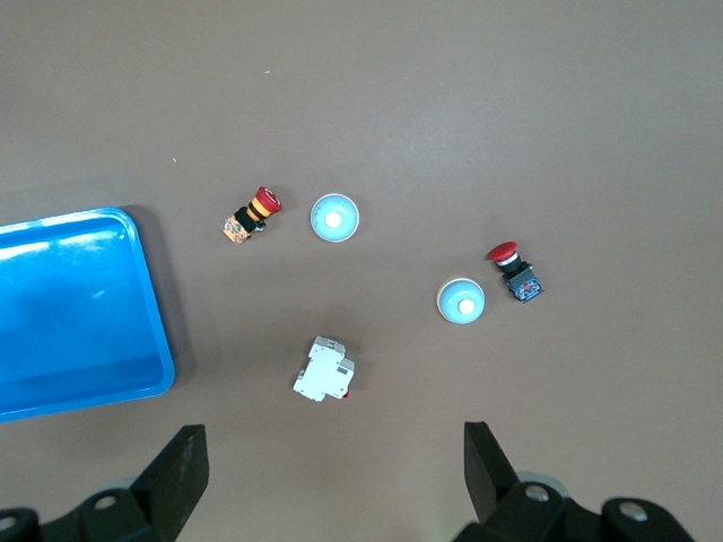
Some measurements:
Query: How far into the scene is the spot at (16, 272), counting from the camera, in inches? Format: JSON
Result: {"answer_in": 23.5}
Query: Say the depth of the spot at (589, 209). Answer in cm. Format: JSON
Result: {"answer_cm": 58.4}
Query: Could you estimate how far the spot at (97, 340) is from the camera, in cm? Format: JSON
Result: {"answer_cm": 61.7}
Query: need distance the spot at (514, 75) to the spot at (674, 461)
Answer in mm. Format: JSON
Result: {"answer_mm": 609}
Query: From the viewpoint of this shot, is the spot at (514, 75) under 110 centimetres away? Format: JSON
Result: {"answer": true}
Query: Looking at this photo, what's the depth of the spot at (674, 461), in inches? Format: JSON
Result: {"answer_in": 25.6}
